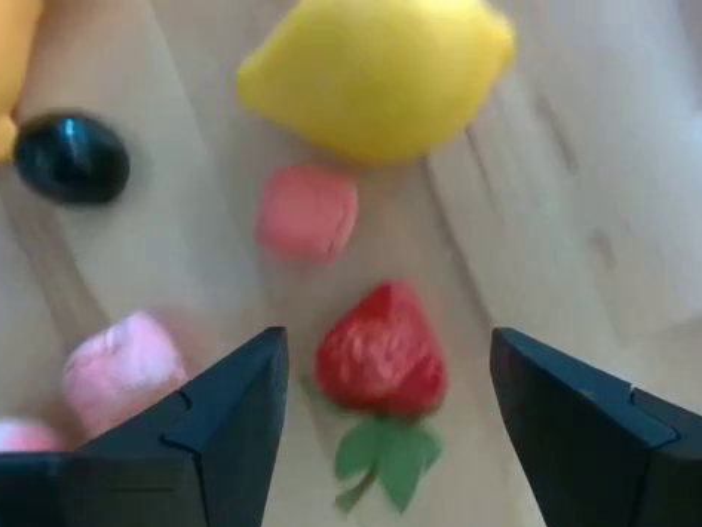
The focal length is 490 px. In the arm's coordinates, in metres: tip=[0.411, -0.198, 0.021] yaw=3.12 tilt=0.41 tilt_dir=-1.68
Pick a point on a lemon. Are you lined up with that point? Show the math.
Lemon: pixel (370, 73)
Where the gripper would land: (404, 347)
Offset right in the image ≈ -0.008 m
Offset up in the image ≈ 0.058 m
Image right, in the arm's axes = (cos(yaw), sin(yaw)) = (cos(3.12), sin(3.12)) = (-1.000, 0.022)
Image up, in the arm's axes = (-sin(yaw), cos(yaw)) = (-0.022, -1.000)
Move = offset right · image right + offset up · image up = -0.008 · (-1.000, 0.022) + 0.058 · (-0.022, -1.000) = (0.007, -0.058) m
New position = tip + move = (0.411, -0.198) + (0.007, -0.058) = (0.418, -0.256) m
Distance to move = √(0.007² + (-0.058)²) = 0.058 m
Lined up (within 0.02 m)? 0.058 ≥ 0.02, so no
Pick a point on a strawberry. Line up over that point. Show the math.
Strawberry: pixel (380, 364)
Where the gripper would land: (404, 347)
Offset right in the image ≈ -0.005 m
Offset up in the image ≈ -0.003 m
Image right, in the arm's axes = (cos(yaw), sin(yaw)) = (cos(3.12), sin(3.12)) = (-1.000, 0.022)
Image up, in the arm's axes = (-sin(yaw), cos(yaw)) = (-0.022, -1.000)
Move = offset right · image right + offset up · image up = -0.005 · (-1.000, 0.022) + (-0.003) · (-0.022, -1.000) = (0.005, 0.003) m
New position = tip + move = (0.411, -0.198) + (0.005, 0.003) = (0.416, -0.195) m
Distance to move = √(0.005² + 0.003²) = 0.006 m
Already lined up (within 0.02 m)? 0.006 < 0.02, so yes
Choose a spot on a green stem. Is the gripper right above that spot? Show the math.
Green stem: pixel (351, 496)
Where the gripper would land: (404, 347)
Offset right in the image ≈ -0.011 m
Offset up in the image ≈ -0.044 m
Image right, in the arm's axes = (cos(yaw), sin(yaw)) = (cos(3.12), sin(3.12)) = (-1.000, 0.022)
Image up, in the arm's axes = (-sin(yaw), cos(yaw)) = (-0.022, -1.000)
Move = offset right · image right + offset up · image up = -0.011 · (-1.000, 0.022) + (-0.044) · (-0.022, -1.000) = (0.012, 0.044) m
New position = tip + move = (0.411, -0.198) + (0.012, 0.044) = (0.423, -0.154) m
Distance to move = √(0.012² + 0.044²) = 0.046 m
Lined up (within 0.02 m)? 0.046 ≥ 0.02, so no
